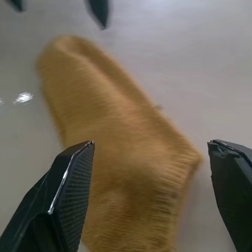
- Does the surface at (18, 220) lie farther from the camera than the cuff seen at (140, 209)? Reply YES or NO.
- NO
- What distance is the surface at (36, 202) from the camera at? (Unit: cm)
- around 6.2 cm
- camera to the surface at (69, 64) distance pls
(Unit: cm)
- around 15.8 cm
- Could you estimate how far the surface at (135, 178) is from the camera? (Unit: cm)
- around 10.9 cm
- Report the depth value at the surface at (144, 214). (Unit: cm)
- around 10.2 cm
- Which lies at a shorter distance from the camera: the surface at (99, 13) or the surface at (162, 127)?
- the surface at (162, 127)
